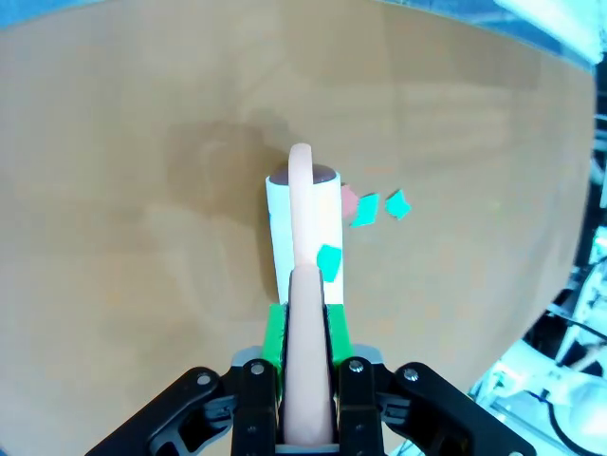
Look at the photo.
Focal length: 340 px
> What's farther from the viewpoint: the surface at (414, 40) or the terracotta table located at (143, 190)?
surface at (414, 40)
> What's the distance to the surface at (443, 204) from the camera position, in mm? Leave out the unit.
322
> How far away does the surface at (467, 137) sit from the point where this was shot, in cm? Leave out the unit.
31.5
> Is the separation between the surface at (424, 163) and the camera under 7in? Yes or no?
no
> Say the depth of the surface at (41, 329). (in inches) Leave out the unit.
6.4
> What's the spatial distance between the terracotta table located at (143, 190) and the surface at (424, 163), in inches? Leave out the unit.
9.1
